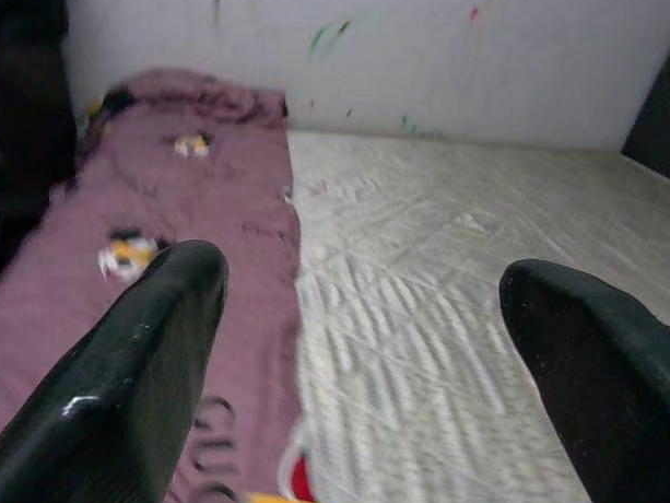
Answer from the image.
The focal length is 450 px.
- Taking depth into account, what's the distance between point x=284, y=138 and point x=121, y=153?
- 41.7cm.
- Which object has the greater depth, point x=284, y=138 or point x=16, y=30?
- Point x=284, y=138.
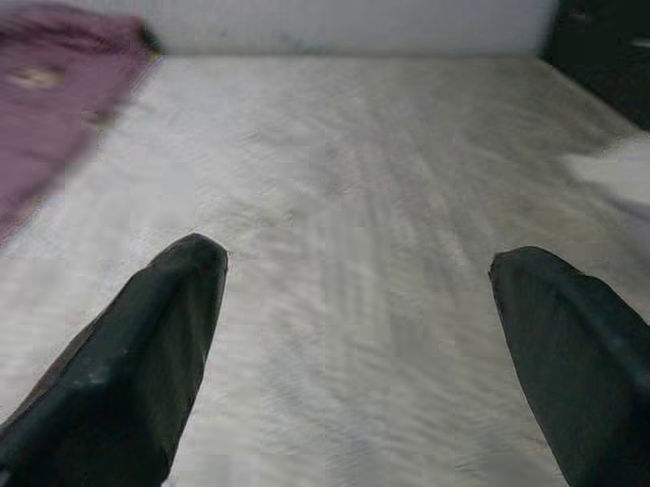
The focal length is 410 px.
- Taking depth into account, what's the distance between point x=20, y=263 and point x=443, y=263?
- 64.7cm.
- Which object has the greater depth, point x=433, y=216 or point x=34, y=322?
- Point x=433, y=216.
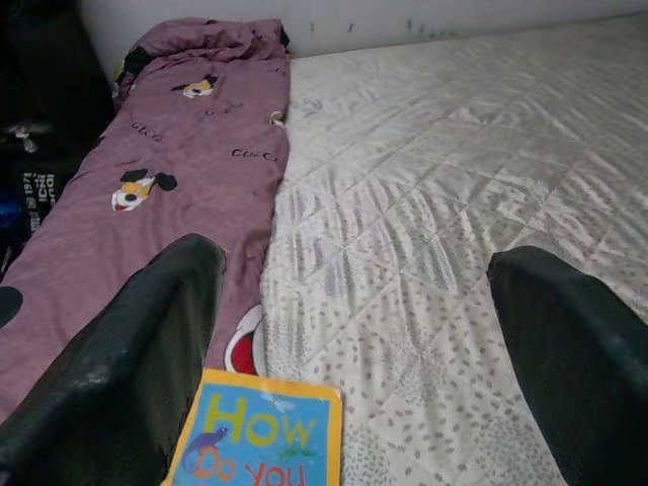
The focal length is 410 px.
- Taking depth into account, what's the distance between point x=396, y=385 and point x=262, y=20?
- 114.7cm.
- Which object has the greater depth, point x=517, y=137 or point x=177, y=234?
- Point x=517, y=137.
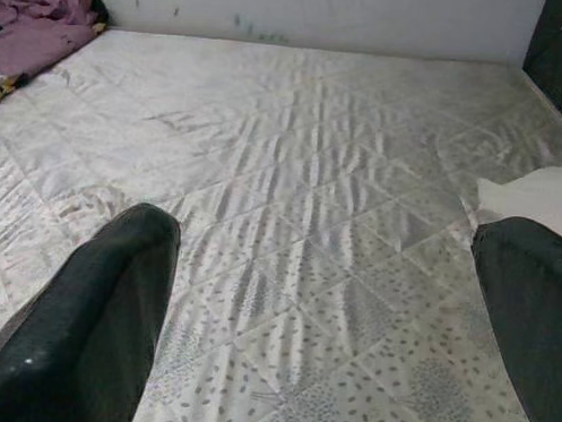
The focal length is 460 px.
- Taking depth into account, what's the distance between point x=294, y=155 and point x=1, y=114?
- 62.1cm.
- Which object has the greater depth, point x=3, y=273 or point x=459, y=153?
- Point x=459, y=153.
